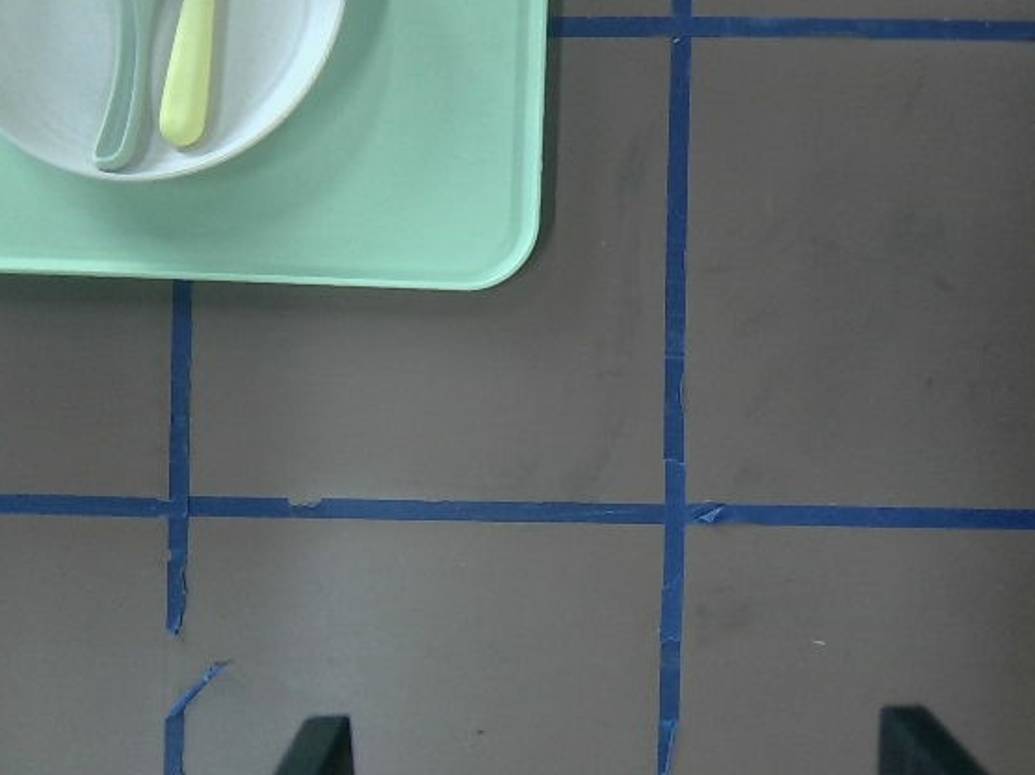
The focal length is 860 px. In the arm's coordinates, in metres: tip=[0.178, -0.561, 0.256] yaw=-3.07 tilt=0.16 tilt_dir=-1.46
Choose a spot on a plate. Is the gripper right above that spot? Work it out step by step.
Plate: at (32, 47)
Spot straight below the gripper: (580, 568)
Error right in the image ~ -0.259 m
Error up in the image ~ 0.258 m
Image right, in the arm's axes = (cos(yaw), sin(yaw)) = (cos(-3.07), sin(-3.07)) = (-0.997, -0.072)
Image up, in the arm's axes = (-sin(yaw), cos(yaw)) = (0.072, -0.997)
Move = error right * image right + error up * image up = -0.259 * (-0.997, -0.072) + 0.258 * (0.072, -0.997) = (0.277, -0.239) m
Target = tip + move = (0.178, -0.561) + (0.277, -0.239) = (0.455, -0.800) m
Length of the move = sqrt(0.277**2 + (-0.239)**2) = 0.366 m
Lined up (within 0.02 m)? 0.366 >= 0.02, so no
